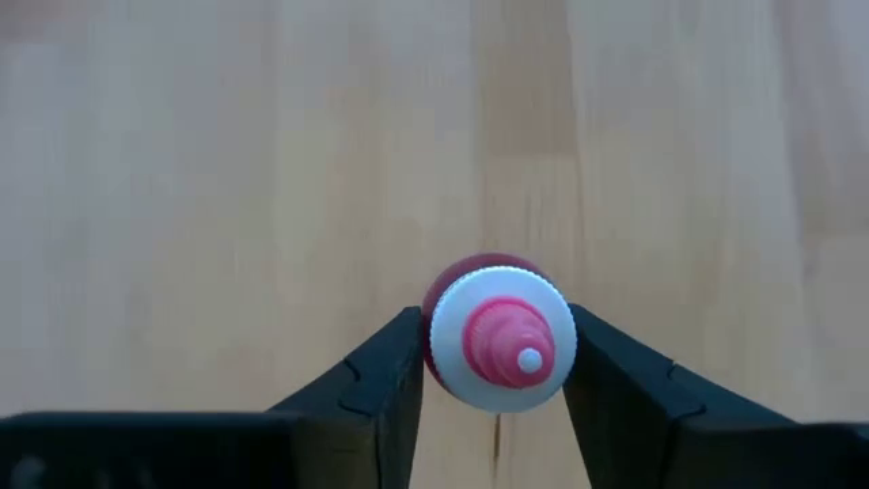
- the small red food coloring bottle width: 1.1 inches
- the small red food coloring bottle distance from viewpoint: 3.3 inches
